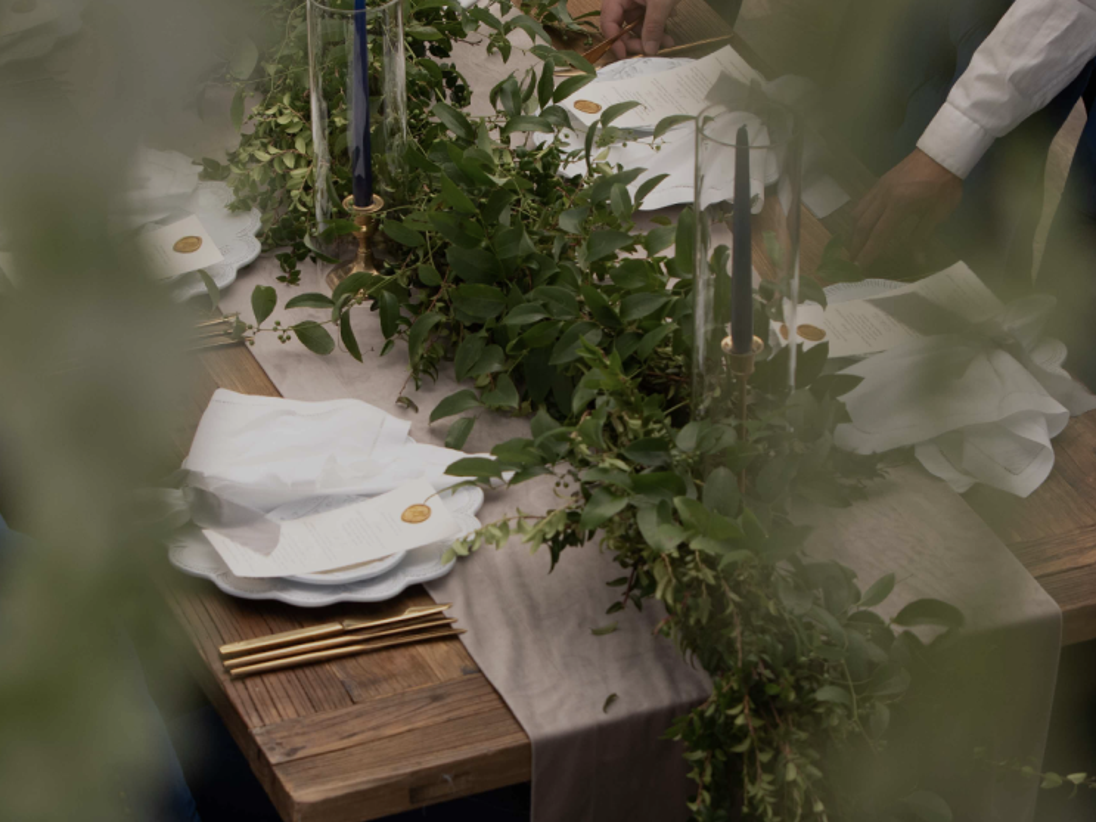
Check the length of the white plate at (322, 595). 0.29 m or so.
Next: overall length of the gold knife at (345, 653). That's around 0.24 m.
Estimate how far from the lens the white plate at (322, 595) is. That's 2.61 m.
